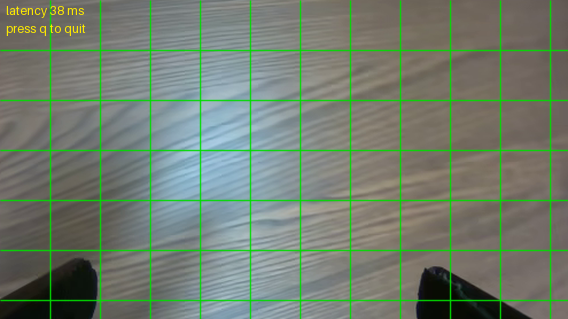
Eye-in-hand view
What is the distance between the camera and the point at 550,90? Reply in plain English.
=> Seen from the camera, the point at 550,90 lies at a depth of 47.3cm.
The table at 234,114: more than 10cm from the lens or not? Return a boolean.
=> True
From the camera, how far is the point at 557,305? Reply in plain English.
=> The distance from the camera to the point at 557,305 is 44.7cm.
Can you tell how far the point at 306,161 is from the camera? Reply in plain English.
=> The estimated depth of the point at 306,161 from the camera is 35.9cm.
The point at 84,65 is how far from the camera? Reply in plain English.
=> Looking through the camera, the point at 84,65 is about 29.9cm away.
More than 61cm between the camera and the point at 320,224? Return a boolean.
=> False
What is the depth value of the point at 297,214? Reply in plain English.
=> The scene depth at the point at 297,214 is 35.1cm.
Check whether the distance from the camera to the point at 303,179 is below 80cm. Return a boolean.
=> True
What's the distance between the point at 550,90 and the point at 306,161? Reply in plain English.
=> The point at 550,90 and the point at 306,161 sit about 33.6cm from each other.
